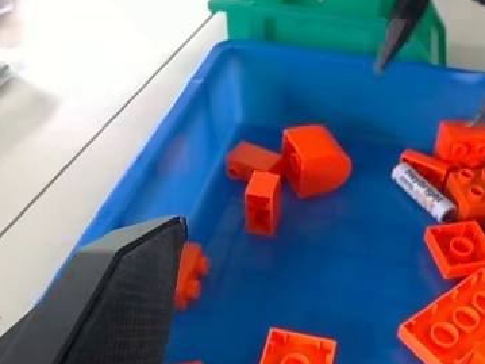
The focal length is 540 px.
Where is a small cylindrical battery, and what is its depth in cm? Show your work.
Position in the image: (420, 191)
Edges: (395, 168), (453, 218)
Span in the image = √((453 − 395)² + (218 − 168)²) = 77 px
Real span ≈ 4.6 cm
Distance from the camera = focal length × real span / span in the image = 540 × 4.6 / 77 = 32.3 cm
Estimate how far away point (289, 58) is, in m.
0.341
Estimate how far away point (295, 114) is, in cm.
36.2
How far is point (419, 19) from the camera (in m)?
0.301
